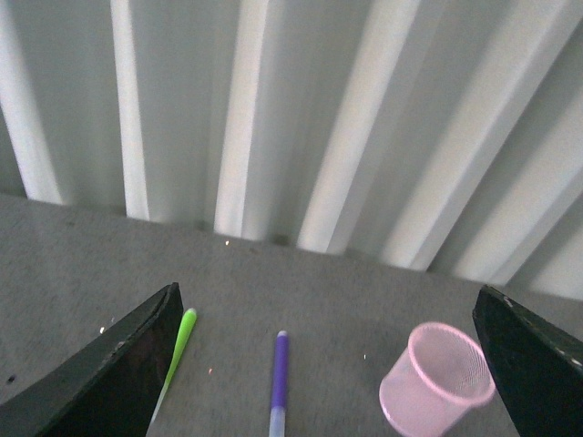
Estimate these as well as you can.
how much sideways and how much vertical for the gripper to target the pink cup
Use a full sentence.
To point right at the pink cup, I need to shift 0.132 metres right and 0.239 metres down.

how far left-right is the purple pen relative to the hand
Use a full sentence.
To be in line with the purple pen, the fingertips should slide 0.019 metres left.

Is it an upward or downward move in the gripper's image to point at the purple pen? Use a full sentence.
In image space, the end effector points at the purple pen after moving down.

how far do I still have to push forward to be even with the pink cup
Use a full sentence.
Measured along the approach axis, the fingertips are short of the pink cup by 0.132 metres.

